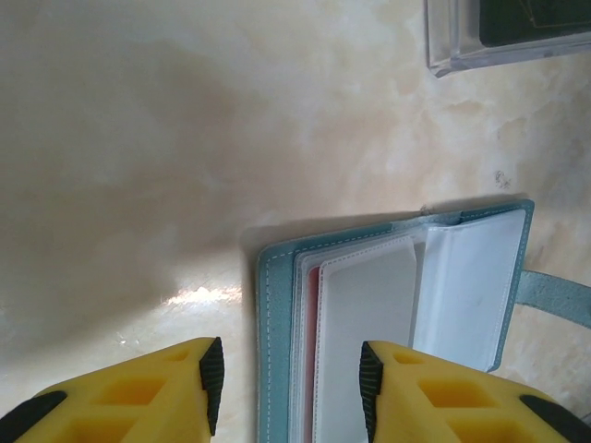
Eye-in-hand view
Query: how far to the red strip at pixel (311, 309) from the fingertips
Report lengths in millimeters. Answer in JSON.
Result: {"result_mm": 32}
